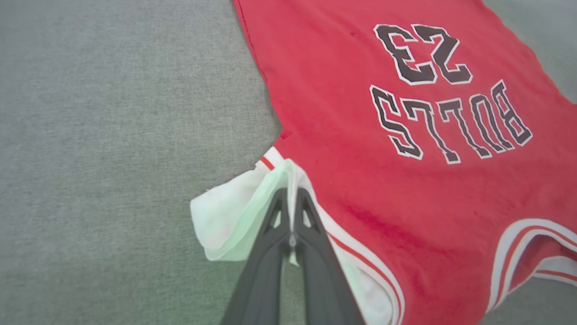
Please compare the surface at (274, 299) and the surface at (209, 285) and say which is nearer to the camera. the surface at (274, 299)
Please compare the surface at (459, 137) and the surface at (151, 228) and say which is nearer to the camera. the surface at (151, 228)
Please compare the surface at (353, 106) and the surface at (521, 13) and say which is nearer to the camera. the surface at (353, 106)
What is the direct line distance between the surface at (274, 299) and the surface at (209, 285), in millimetres? approx. 104 mm
depth from camera for the surface at (66, 203)
(Unit: millimetres) approx. 149 mm
Let me check the distance from the surface at (353, 106) to the surface at (459, 137). (Unit: millimetres) approx. 94 mm
